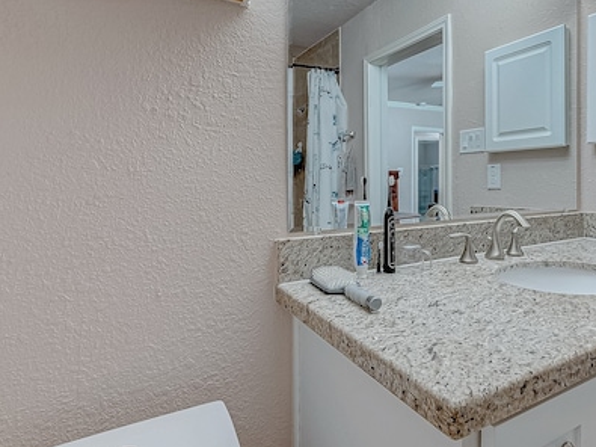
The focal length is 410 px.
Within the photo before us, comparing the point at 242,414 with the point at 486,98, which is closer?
the point at 242,414

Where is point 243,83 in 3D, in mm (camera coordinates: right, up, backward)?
(-114, 311, -925)

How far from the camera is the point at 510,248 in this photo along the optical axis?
1161 millimetres

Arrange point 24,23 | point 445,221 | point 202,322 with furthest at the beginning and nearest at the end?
1. point 445,221
2. point 202,322
3. point 24,23

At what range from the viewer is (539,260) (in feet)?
3.60

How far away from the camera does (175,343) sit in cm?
92

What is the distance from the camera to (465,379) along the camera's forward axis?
18.9 inches

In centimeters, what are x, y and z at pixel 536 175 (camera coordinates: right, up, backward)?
(86, 17, -135)

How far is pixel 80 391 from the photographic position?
0.87m

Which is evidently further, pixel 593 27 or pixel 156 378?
pixel 593 27

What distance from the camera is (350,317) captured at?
720 millimetres

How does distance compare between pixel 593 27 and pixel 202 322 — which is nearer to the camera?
pixel 202 322

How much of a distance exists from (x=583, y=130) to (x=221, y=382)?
4.73 ft

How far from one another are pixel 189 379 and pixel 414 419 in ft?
1.76

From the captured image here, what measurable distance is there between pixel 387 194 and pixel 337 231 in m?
0.19

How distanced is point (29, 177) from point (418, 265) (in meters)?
0.86

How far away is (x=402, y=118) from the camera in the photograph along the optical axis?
1122 mm

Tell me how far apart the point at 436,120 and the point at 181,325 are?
872mm

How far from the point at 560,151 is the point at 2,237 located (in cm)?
159

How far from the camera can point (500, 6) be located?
1.22m

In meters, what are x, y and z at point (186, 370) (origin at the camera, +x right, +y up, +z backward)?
(-0.23, -0.31, -0.93)

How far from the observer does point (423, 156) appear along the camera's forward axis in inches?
45.7

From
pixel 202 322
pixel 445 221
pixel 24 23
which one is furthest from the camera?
pixel 445 221
